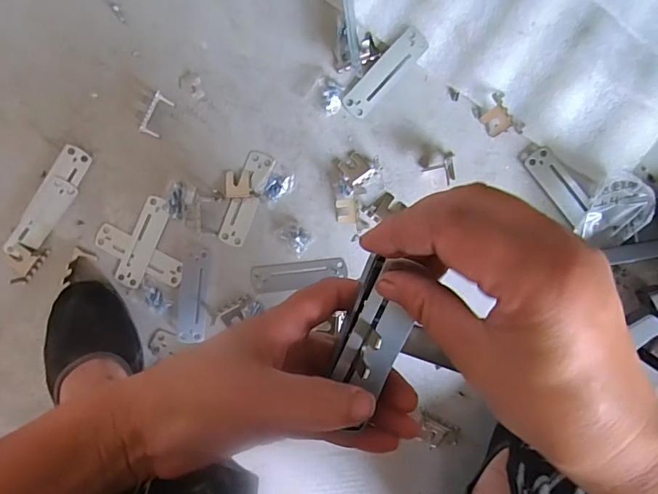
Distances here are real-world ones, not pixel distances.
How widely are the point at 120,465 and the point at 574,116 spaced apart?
457 mm

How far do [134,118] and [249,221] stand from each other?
15.1 centimetres

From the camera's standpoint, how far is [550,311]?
154 mm

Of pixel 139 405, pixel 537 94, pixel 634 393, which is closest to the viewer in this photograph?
pixel 634 393

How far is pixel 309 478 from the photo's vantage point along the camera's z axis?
485mm

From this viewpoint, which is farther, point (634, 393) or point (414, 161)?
point (414, 161)

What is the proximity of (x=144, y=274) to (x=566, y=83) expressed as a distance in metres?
0.450

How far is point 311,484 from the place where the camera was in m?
0.486

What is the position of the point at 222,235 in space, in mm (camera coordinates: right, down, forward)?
(-107, -12, 461)

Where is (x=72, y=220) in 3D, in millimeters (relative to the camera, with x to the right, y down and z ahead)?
(-261, -27, 466)

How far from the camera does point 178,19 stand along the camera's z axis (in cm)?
44.4

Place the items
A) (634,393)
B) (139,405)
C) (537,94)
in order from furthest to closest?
1. (537,94)
2. (139,405)
3. (634,393)

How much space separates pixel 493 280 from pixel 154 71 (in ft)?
1.347

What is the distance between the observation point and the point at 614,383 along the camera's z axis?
0.535 ft

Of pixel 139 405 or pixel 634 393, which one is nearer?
pixel 634 393

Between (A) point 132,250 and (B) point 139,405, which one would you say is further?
(A) point 132,250

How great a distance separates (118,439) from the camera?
20.2 cm

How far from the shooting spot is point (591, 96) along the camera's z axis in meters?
0.430

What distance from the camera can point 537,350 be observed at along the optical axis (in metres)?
0.159

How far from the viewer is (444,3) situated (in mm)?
425

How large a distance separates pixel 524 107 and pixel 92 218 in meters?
0.441

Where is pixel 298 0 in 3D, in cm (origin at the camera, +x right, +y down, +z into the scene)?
(-2.9, -23.6, 43.9)

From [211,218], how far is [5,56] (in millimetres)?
253
